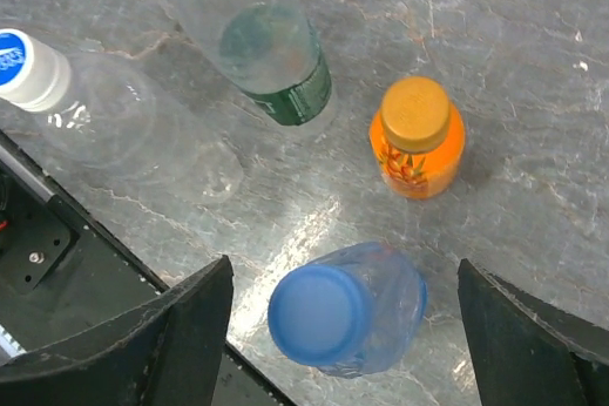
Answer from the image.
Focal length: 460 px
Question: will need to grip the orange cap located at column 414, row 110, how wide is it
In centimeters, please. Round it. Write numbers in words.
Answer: four centimetres

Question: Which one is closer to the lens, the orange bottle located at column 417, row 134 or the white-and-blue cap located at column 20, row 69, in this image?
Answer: the white-and-blue cap

